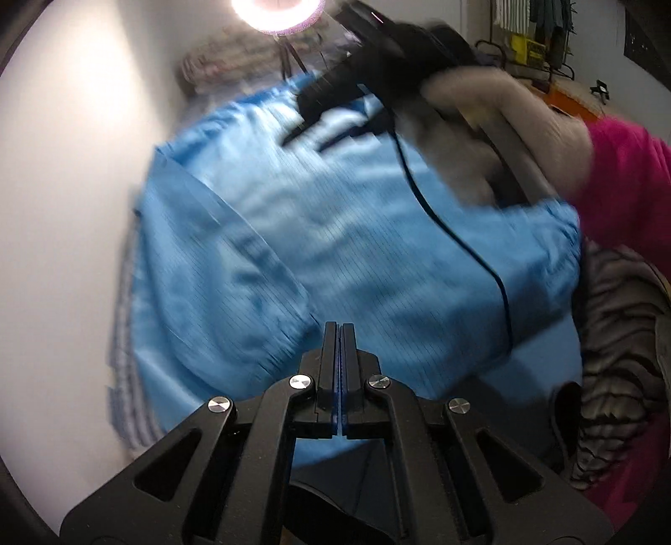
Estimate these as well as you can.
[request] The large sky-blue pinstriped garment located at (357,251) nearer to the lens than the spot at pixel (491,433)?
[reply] no
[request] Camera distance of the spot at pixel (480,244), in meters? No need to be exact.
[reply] around 0.24 meters
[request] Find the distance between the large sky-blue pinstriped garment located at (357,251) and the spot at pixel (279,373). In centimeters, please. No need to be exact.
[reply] around 13 centimeters
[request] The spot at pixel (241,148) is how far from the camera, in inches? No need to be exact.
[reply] around 16 inches
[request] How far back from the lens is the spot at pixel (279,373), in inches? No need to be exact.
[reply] around 8 inches
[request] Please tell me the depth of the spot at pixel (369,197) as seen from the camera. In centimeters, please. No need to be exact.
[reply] around 29 centimeters
